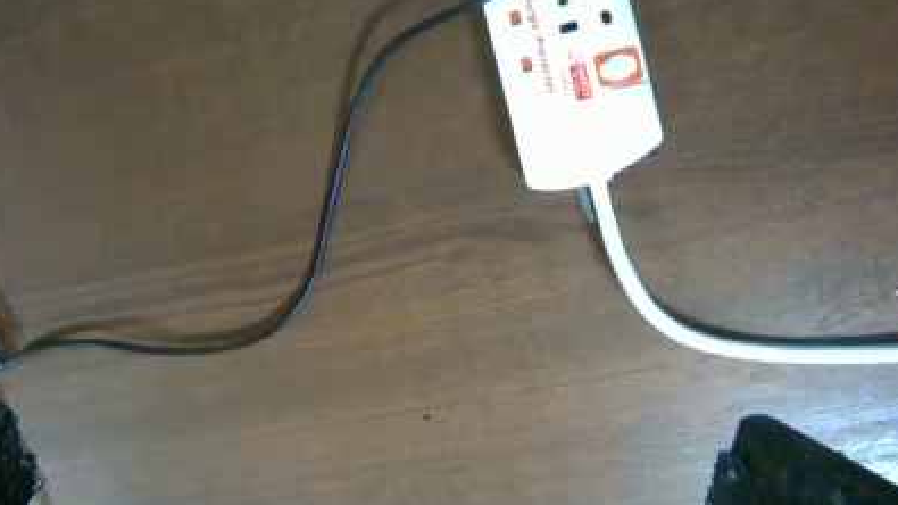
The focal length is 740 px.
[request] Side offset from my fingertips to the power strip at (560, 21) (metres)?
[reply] 0.081 to the right
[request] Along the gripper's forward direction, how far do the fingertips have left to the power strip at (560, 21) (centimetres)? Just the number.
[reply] 26.7
